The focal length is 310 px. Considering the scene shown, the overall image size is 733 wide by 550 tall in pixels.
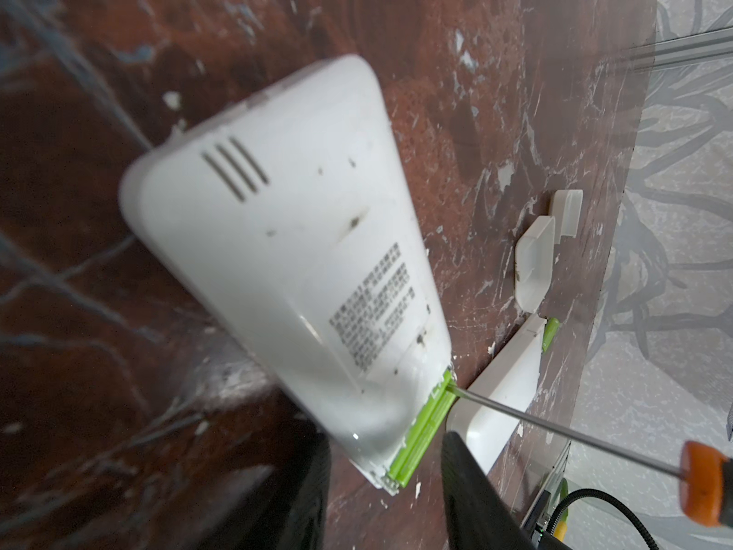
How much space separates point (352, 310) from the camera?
0.230ft

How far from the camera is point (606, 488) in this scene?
590mm

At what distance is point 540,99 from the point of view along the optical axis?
17.7cm

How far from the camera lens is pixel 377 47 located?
8.5cm

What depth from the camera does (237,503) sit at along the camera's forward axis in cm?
8.1

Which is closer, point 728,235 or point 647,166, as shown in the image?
point 728,235

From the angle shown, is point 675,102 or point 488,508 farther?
point 675,102

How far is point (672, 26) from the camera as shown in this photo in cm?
50.9

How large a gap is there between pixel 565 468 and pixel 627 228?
1.604 feet

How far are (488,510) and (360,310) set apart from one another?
0.047 metres

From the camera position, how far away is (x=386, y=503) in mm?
134

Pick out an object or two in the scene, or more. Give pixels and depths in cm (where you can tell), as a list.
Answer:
- batteries (419, 429): 10.7 cm
- screwdriver (565, 431)
- remote control (288, 266): 5.7 cm

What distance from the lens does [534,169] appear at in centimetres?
19.0

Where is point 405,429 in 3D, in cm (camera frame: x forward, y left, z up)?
(10.0, -1.3, -4.7)

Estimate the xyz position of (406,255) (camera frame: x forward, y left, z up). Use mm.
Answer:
(80, -11, 5)

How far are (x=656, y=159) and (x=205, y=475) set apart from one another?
2.667 ft

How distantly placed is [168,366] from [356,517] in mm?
96

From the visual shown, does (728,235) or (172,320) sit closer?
(172,320)
